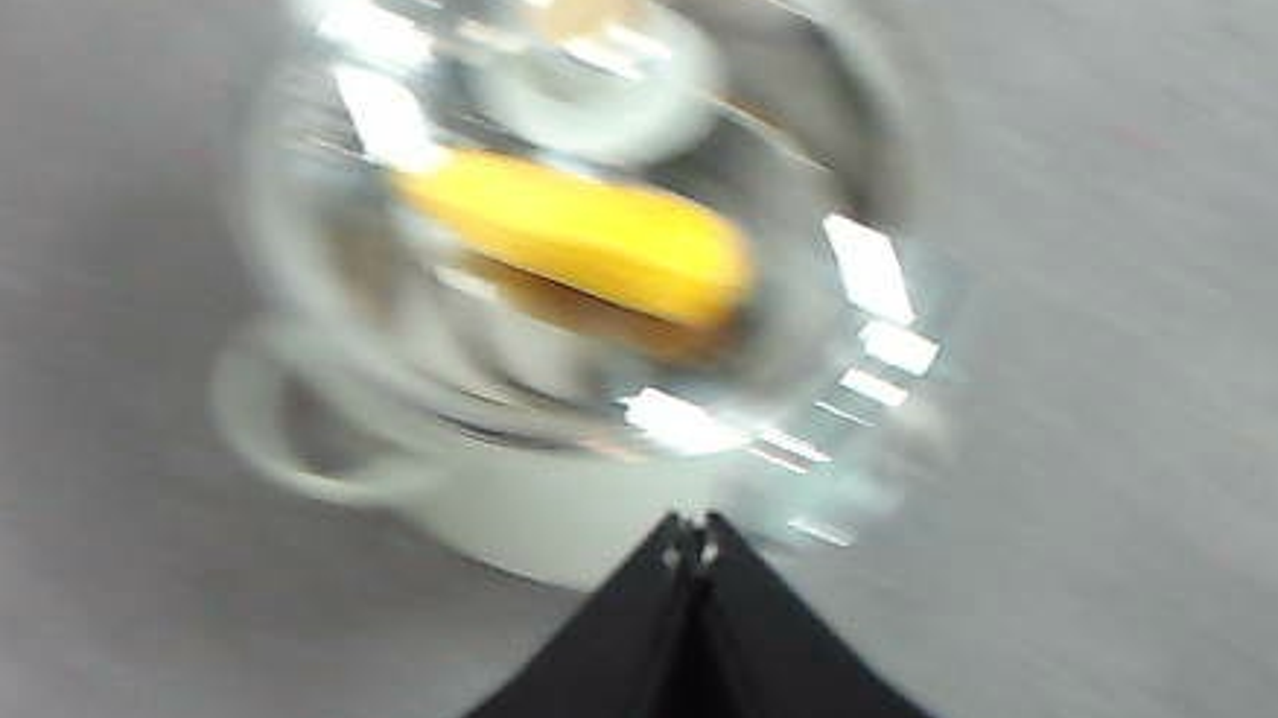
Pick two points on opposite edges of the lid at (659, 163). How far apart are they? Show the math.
Actual span ≈ 23.2 cm
Edge pixels: (247, 142), (914, 177)
Apparent span = sqrt((914 - 247)^2 + (177 - 142)^2) = 668 px
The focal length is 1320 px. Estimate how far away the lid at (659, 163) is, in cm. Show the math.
Depth = focal length * actual span / apparent span = 1320 * 23.2 / 668 = 45.8 cm
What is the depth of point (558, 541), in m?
0.46
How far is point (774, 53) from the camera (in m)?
0.53
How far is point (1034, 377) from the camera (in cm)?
56.1
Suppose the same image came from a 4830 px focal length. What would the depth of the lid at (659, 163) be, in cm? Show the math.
Depth = focal length * actual span / apparent span = 4830 * 23.2 / 668 = 167.7 cm
